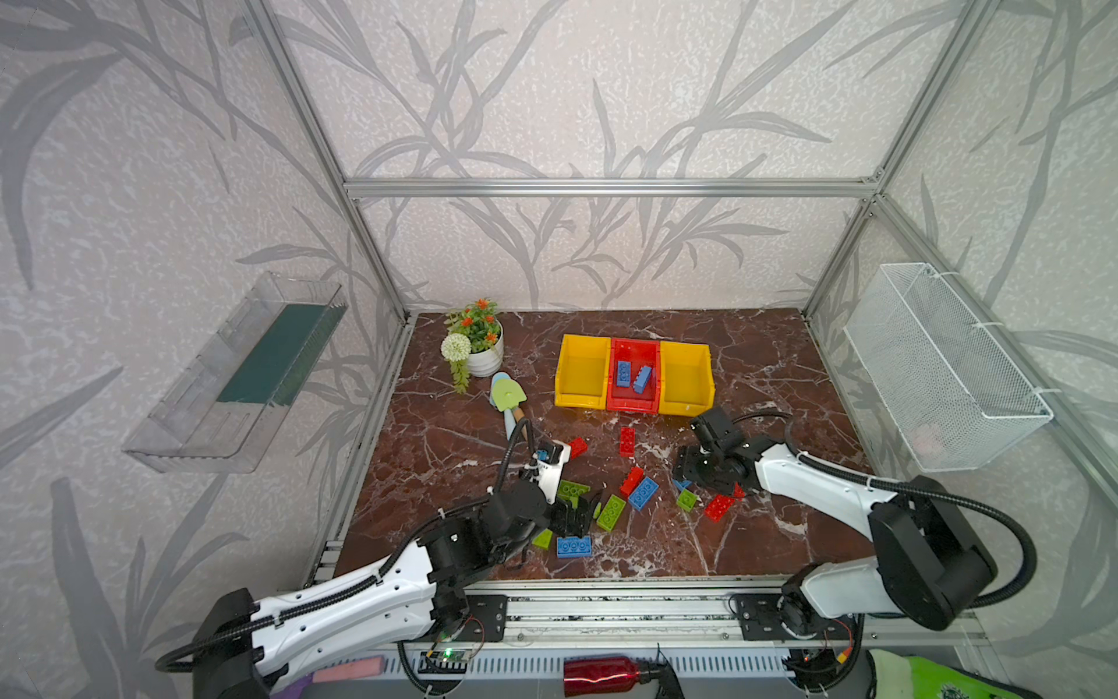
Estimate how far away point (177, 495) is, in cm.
60.1
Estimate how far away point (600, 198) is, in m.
1.007
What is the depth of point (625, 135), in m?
0.898
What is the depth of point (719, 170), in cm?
95.6
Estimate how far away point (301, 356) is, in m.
0.658
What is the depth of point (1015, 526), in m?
0.418
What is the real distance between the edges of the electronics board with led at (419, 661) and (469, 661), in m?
0.081
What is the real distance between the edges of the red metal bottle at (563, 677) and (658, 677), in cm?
15.0
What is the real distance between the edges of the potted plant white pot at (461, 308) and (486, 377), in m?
0.175
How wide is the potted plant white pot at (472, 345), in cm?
14.8
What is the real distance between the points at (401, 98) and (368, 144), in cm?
13.1
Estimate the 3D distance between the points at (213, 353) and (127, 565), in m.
0.288
